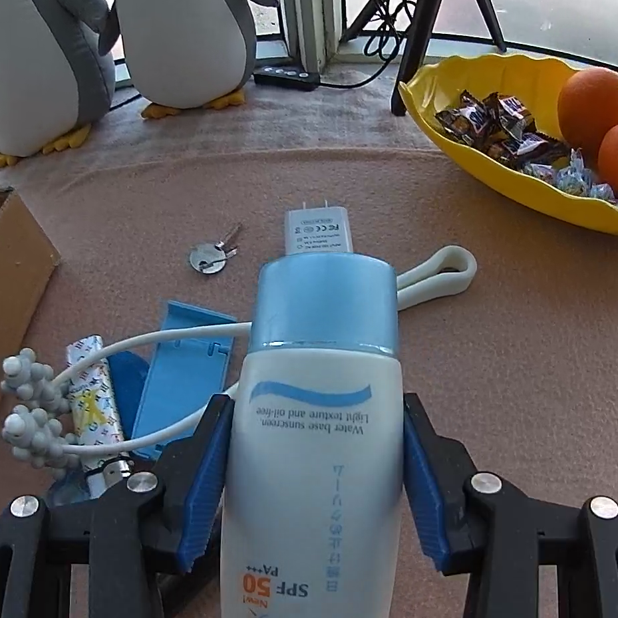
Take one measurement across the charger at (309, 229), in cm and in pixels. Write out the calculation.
Actual span ≈ 3.4 cm
Edges: (284, 231), (350, 228)
Apparent span = √((350 − 284)² + (231 − 228)²) = 66 px
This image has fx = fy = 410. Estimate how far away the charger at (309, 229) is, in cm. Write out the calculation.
Depth = focal length × actual span / apparent span = 410 × 3.4 / 66 = 21.1 cm
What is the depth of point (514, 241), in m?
0.228
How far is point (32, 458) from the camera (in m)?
0.126
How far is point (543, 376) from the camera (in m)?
0.178
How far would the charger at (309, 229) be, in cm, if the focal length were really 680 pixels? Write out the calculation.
Depth = focal length × actual span / apparent span = 680 × 3.4 / 66 = 35.0 cm
